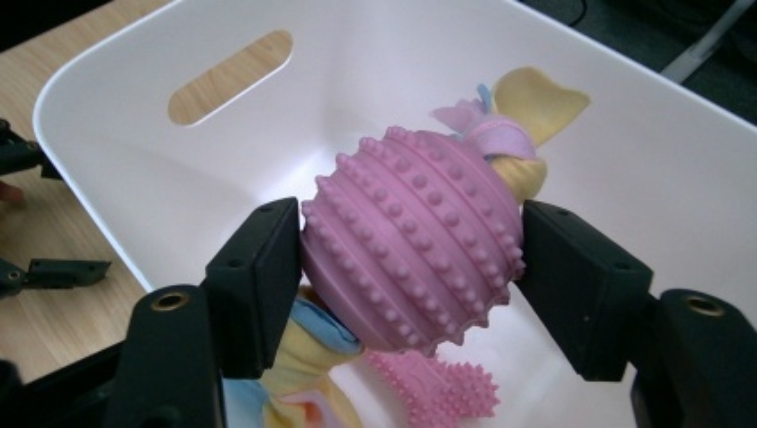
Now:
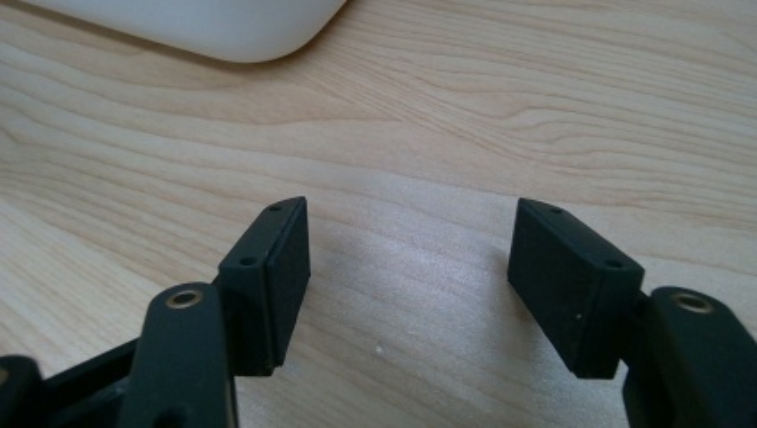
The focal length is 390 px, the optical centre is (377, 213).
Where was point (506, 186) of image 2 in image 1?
out of view
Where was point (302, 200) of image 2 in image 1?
on the gripper
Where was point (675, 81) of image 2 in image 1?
out of view
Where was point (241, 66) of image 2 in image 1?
out of view
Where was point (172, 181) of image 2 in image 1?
out of view
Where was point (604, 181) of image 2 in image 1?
out of view
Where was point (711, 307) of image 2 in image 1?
on the gripper
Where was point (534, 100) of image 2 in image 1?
out of view
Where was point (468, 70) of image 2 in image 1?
out of view
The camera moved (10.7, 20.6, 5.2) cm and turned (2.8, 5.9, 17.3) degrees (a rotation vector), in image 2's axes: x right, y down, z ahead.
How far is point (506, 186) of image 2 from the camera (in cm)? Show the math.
In image 1: out of view, so can't triangulate
Estimated depth ≈ 12.2 cm
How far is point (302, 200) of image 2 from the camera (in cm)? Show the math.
In image 1: it moves with the camera, so can't triangulate
Estimated depth ≈ 8.9 cm
